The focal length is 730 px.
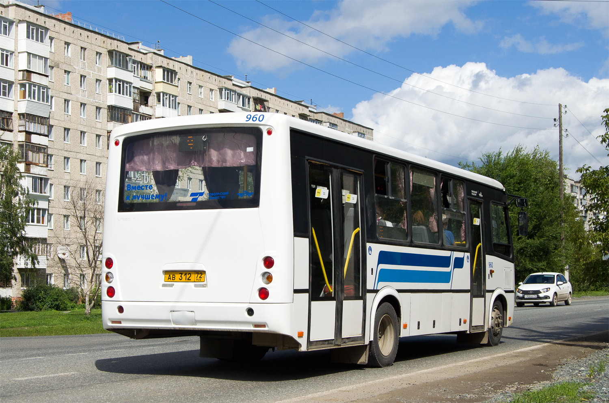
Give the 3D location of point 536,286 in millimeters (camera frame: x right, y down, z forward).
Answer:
(11843, 4331, 37156)

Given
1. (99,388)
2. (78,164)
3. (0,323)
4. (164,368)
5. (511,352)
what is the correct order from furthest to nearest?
1. (78,164)
2. (0,323)
3. (511,352)
4. (164,368)
5. (99,388)

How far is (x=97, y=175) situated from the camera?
219 ft

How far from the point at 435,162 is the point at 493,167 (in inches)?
1704

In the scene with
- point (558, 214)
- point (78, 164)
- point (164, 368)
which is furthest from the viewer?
point (78, 164)

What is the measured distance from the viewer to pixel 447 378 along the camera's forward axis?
966 centimetres

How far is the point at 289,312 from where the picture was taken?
27.7 ft

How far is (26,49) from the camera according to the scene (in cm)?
6072

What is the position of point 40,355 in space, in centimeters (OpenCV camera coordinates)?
(-443, 259, 1223)

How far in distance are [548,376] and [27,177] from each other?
56326 mm

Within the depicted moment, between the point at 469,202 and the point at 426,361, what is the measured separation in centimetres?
341

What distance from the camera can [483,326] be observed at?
14.1 meters

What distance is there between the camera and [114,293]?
30.3ft

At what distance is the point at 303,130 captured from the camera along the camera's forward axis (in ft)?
30.1

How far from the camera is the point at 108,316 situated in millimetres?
9211

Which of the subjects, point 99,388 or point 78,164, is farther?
point 78,164

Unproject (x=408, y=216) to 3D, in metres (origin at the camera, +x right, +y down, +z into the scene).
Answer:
(1.63, 0.24, 11.41)

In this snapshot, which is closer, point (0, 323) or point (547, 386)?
point (547, 386)

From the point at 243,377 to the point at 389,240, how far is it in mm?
2979

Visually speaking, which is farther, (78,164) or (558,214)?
(78,164)

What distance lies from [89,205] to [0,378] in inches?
1933

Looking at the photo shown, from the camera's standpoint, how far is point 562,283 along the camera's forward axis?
37.9 m

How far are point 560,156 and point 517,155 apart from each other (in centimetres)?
321
